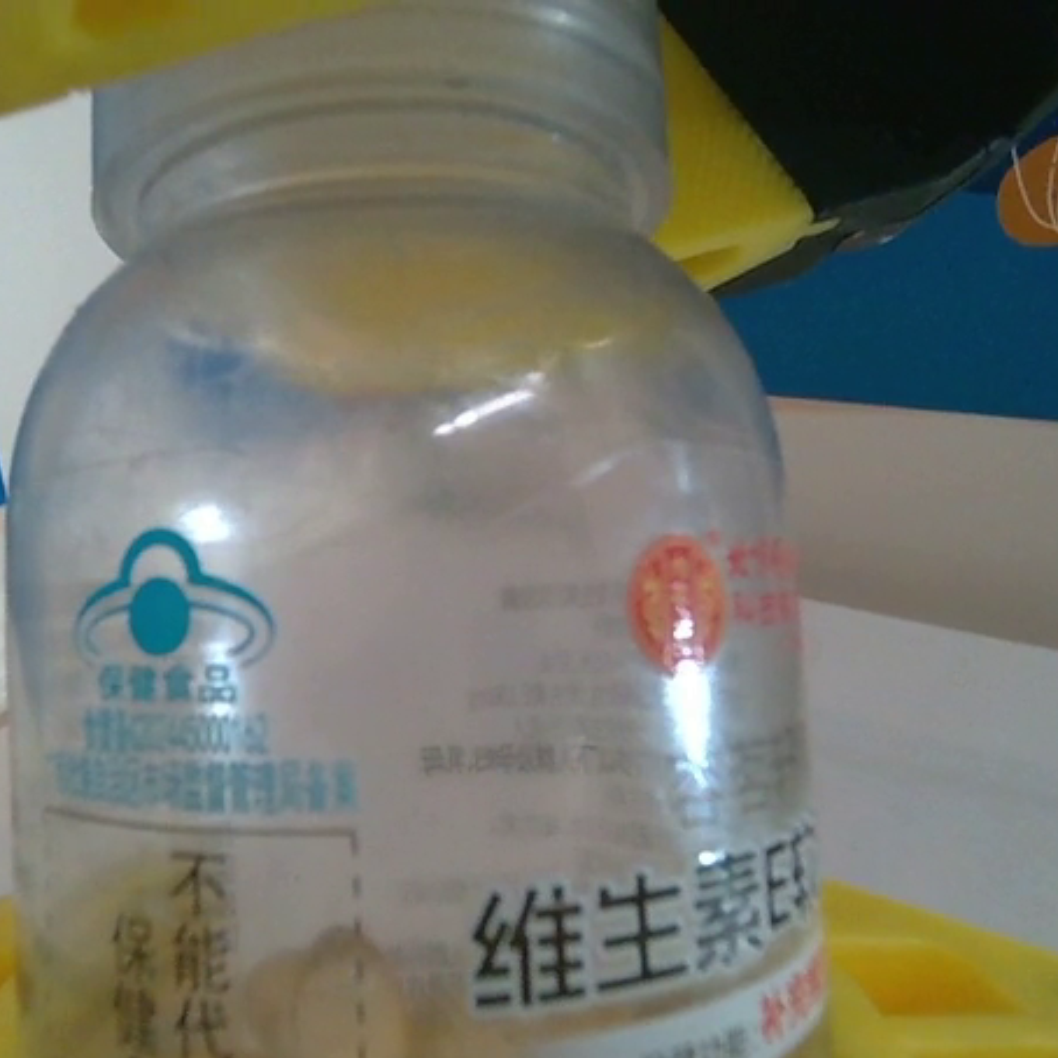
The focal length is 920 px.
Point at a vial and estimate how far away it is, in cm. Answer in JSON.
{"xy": [413, 779], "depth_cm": 4.9}
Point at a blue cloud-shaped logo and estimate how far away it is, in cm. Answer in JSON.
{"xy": [166, 604], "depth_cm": 5.1}
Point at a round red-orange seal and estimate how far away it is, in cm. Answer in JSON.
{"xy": [679, 593], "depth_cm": 5.3}
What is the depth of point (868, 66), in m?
0.094
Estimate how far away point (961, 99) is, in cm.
9.1
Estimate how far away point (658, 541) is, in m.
0.053
